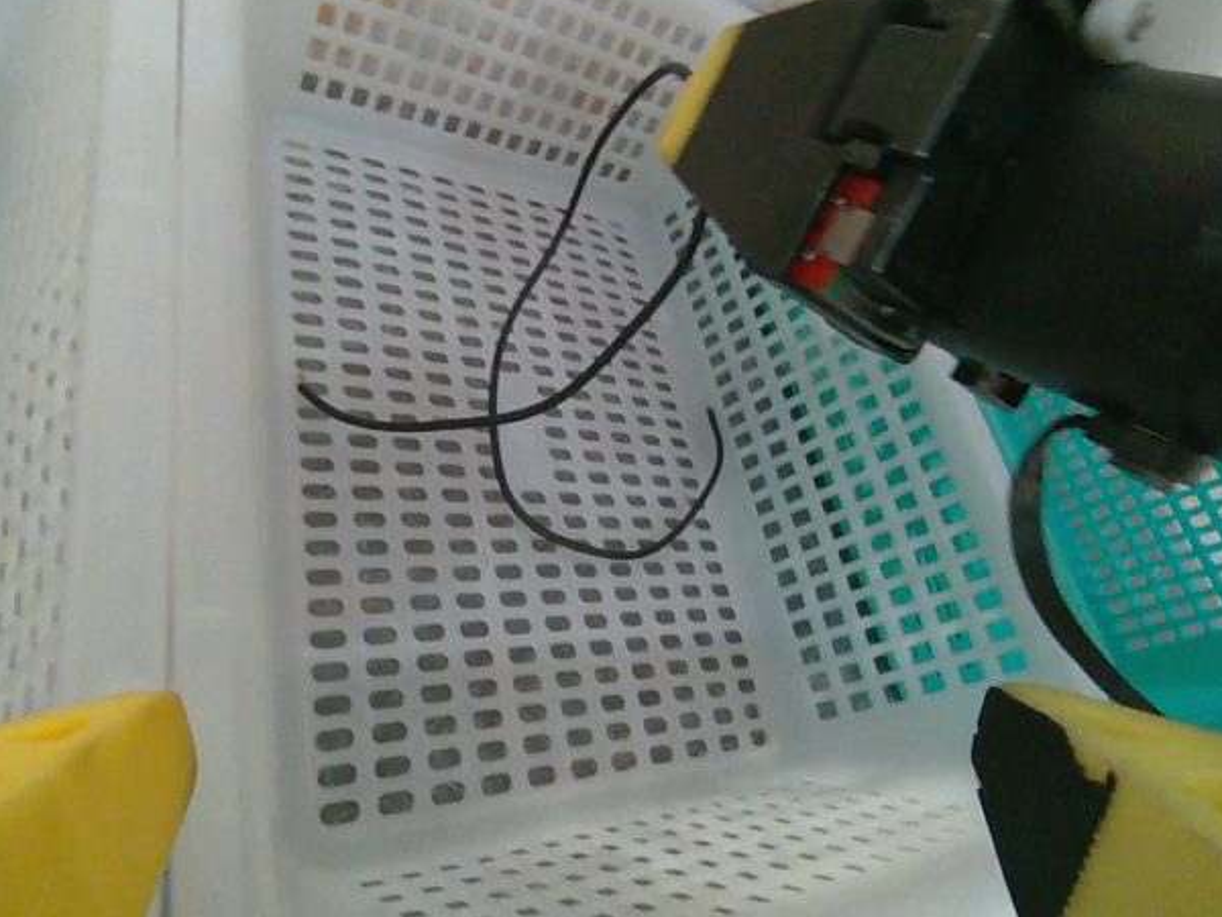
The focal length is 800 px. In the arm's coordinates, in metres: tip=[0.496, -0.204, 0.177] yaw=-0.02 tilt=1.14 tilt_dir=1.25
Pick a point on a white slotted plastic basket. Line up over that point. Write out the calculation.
White slotted plastic basket: pixel (459, 716)
Spot straight below the gripper: (261, 858)
Offset right in the picture ~ 0.049 m
Offset up in the picture ~ 0.041 m
Picture right, in the arm's axes = (cos(yaw), sin(yaw)) = (cos(-0.02), sin(-0.02)) = (1.000, -0.020)
Picture up, in the arm's axes = (-sin(yaw), cos(yaw)) = (0.020, 1.000)
Move = offset right * picture right + offset up * picture up = 0.049 * (1.000, -0.020) + 0.041 * (0.020, 1.000) = (0.050, 0.040) m
Target = tip + move = (0.496, -0.204) + (0.050, 0.040) = (0.546, -0.164) m
Distance to move = sqrt(0.050**2 + 0.040**2) = 0.064 m
Lined up already (within 0.02 m)? 0.064 >= 0.02, so no
